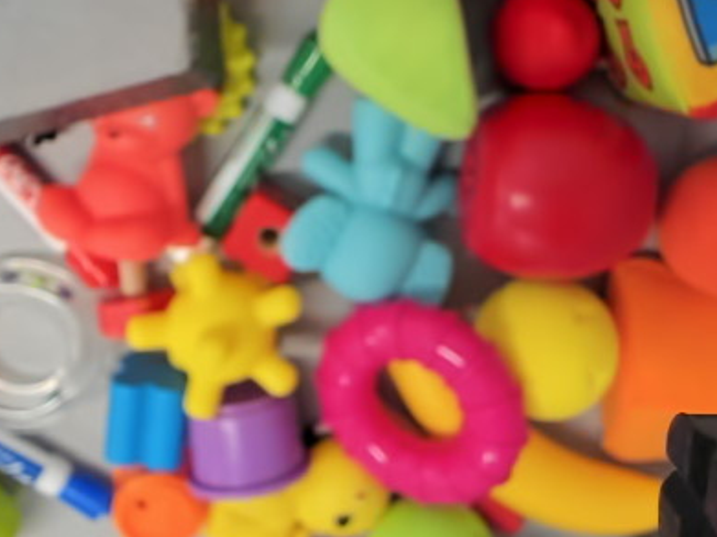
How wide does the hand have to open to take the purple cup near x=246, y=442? 5.0cm.
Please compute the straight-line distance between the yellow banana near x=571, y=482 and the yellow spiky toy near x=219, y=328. 18.2cm.
